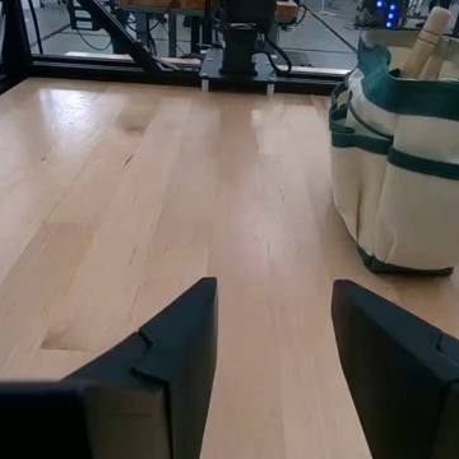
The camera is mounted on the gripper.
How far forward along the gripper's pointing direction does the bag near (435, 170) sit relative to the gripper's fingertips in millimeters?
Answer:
roughly 150 mm
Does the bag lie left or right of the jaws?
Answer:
right
